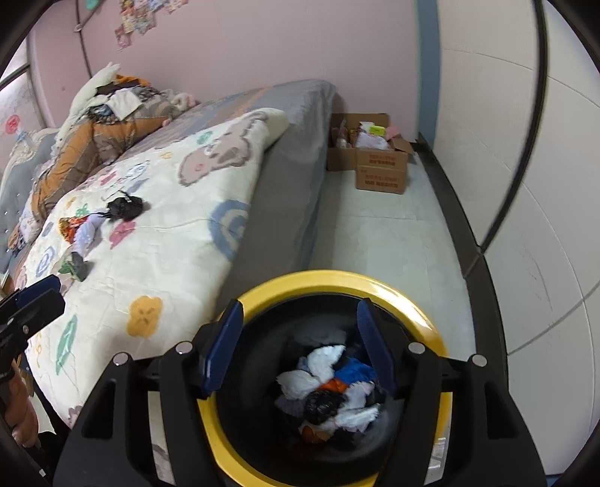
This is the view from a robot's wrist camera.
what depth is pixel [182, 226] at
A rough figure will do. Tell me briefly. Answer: It's 30 cm away.
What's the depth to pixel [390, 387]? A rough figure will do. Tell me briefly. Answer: Roughly 6 cm.
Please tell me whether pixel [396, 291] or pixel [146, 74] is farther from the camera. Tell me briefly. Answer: Pixel [146, 74], it's more distant.
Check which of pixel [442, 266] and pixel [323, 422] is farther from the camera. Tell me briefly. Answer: That's pixel [442, 266].
